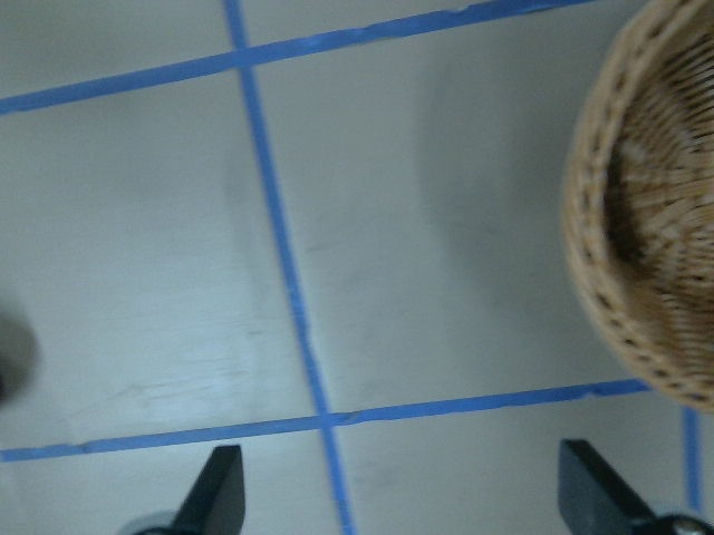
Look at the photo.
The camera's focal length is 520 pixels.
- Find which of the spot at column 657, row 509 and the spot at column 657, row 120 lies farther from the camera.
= spot at column 657, row 509
